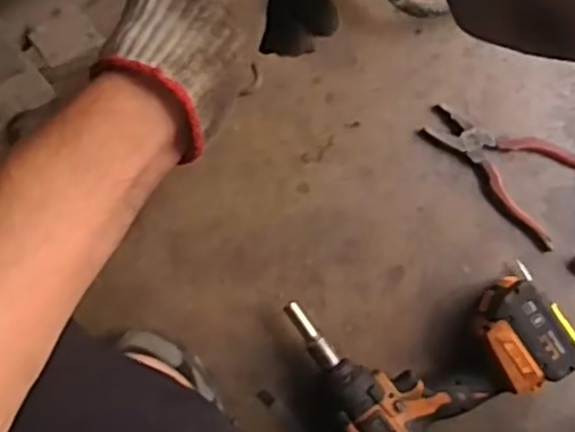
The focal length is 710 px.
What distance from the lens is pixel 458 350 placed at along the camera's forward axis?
2.504ft

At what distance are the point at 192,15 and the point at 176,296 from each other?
0.519 meters

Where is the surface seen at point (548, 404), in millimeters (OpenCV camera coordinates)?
(294, 212, 766)

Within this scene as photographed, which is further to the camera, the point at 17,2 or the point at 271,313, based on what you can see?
the point at 271,313

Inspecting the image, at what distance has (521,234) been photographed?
76.9cm

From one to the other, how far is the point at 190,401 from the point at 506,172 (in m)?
0.513

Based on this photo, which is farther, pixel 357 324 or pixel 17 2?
pixel 357 324

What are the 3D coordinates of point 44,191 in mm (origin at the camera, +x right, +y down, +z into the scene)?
(-91, -9, 285)

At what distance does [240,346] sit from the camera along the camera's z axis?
0.773m

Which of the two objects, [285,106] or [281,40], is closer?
[281,40]

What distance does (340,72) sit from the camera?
0.777m

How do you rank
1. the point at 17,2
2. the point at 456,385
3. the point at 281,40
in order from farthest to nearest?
1. the point at 456,385
2. the point at 17,2
3. the point at 281,40

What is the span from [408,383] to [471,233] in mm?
181

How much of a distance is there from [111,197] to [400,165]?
0.515 meters

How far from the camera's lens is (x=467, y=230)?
77.3 centimetres

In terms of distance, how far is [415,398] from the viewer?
28.03 inches

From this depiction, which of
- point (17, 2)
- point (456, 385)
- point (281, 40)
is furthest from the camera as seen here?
point (456, 385)

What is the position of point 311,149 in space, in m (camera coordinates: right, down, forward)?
(0.027, -0.071, 0.774)

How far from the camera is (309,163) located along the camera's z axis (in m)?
0.774

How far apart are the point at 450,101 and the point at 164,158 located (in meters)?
0.531

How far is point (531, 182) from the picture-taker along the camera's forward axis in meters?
0.774

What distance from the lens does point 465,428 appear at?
0.759 m

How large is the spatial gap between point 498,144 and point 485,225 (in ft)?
0.293
